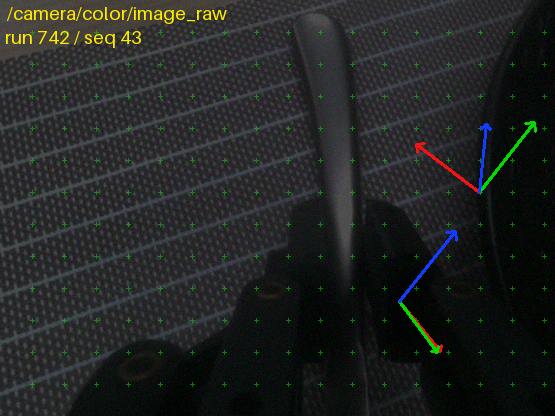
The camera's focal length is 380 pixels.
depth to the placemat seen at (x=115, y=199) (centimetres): 11.8
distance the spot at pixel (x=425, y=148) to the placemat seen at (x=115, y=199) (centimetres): 9.8
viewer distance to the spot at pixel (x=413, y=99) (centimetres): 12.1
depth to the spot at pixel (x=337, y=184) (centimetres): 9.7
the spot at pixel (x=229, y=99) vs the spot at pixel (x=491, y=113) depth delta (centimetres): 3.0
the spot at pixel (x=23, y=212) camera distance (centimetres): 11.8
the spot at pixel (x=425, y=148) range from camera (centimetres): 11.8
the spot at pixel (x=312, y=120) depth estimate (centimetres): 10.9
